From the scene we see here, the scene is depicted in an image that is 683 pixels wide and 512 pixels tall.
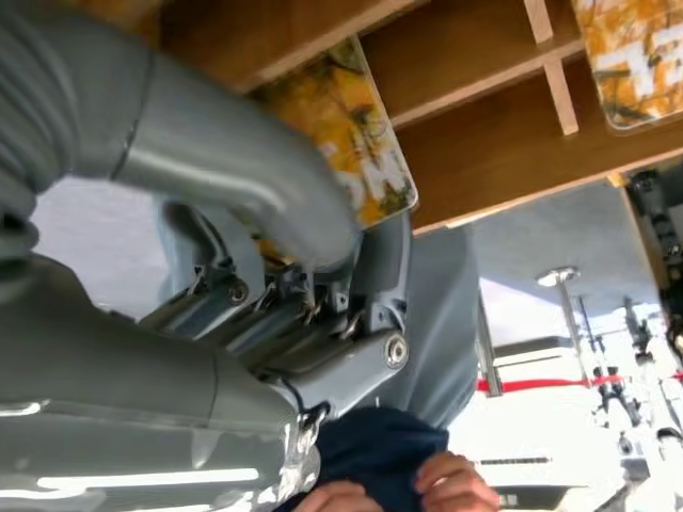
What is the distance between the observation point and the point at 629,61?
3.83 inches

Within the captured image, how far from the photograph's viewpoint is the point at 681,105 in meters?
0.092

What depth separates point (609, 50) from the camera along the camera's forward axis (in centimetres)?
9.9

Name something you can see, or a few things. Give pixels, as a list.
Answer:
- card [356,134]

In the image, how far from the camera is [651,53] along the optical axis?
9.5cm

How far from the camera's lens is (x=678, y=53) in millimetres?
92
